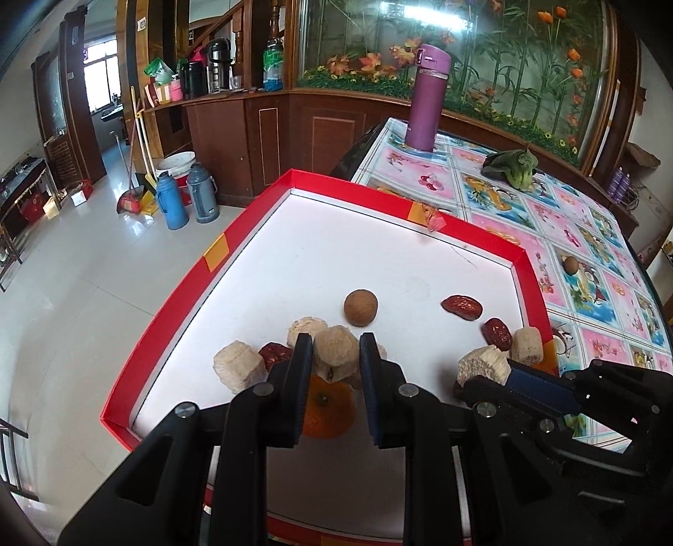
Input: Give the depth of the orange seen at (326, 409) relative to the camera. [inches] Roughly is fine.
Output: ~4 in
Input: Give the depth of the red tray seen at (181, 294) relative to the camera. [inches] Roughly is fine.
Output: ~5 in
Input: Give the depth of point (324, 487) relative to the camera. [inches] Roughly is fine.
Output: ~4 in
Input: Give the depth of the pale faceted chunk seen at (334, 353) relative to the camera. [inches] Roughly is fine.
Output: ~4 in
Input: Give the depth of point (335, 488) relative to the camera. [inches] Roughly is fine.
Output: ~4 in
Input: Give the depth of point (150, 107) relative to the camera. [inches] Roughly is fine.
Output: ~43 in
